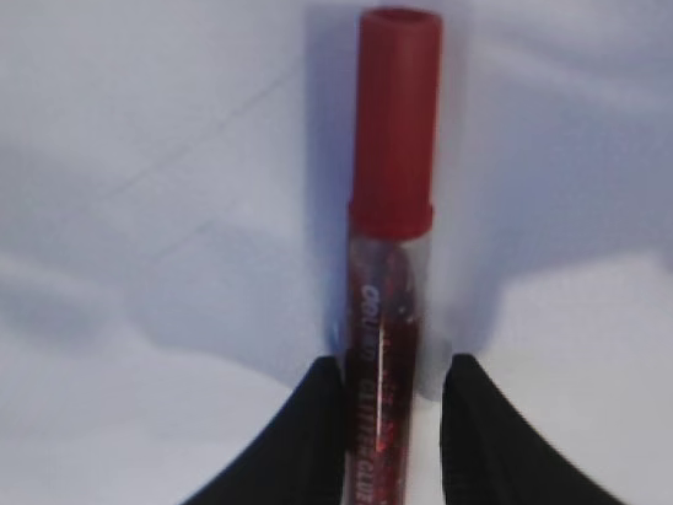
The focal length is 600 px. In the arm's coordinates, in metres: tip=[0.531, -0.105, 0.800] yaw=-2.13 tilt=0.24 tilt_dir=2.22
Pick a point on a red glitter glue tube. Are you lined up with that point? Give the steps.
Red glitter glue tube: at (387, 284)
Spot straight below the gripper: (389, 374)
Offset right in the image ~ 0.000 m
Offset up in the image ~ 0.027 m
Image right, in the arm's axes = (cos(yaw), sin(yaw)) = (cos(-2.13), sin(-2.13)) = (-0.531, -0.848)
Image up, in the arm's axes = (-sin(yaw), cos(yaw)) = (0.848, -0.531)
Move = offset right * image right + offset up * image up = 0.000 * (-0.531, -0.848) + 0.027 * (0.848, -0.531) = (0.023, -0.014) m
New position = tip + move = (0.531, -0.105) + (0.023, -0.014) = (0.554, -0.119) m
Distance to move = sqrt(0.023**2 + (-0.014)**2) = 0.027 m
Lined up (within 0.02 m)? 0.027 >= 0.02, so no
